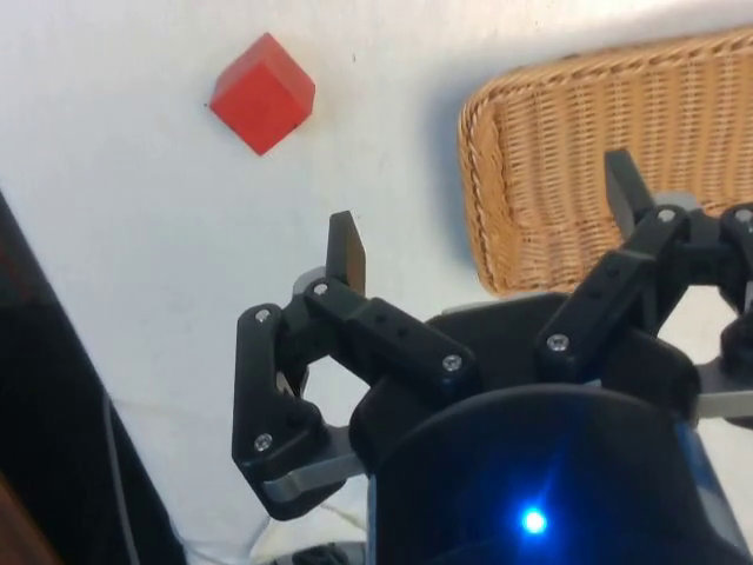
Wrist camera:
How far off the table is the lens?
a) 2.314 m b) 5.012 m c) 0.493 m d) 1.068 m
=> c
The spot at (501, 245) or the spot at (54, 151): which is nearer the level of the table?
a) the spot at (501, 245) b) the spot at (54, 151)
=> b
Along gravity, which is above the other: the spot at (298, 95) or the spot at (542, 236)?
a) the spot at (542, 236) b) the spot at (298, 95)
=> b
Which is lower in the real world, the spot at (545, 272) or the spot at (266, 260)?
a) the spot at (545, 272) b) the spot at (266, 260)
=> b
